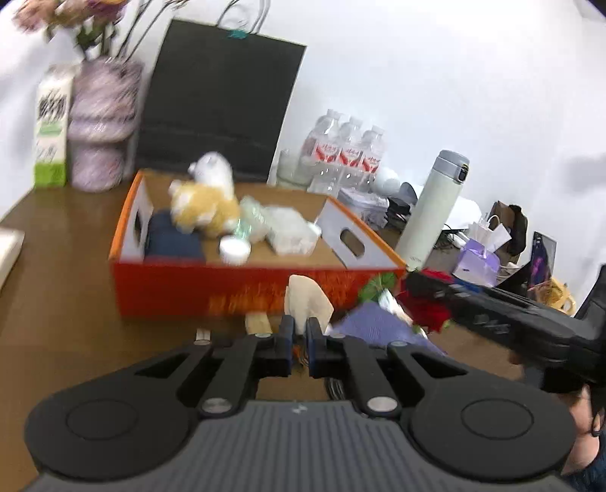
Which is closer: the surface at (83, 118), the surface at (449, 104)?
the surface at (83, 118)
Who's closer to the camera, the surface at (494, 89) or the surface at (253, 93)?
the surface at (253, 93)
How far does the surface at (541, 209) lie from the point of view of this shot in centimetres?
123.0 centimeters
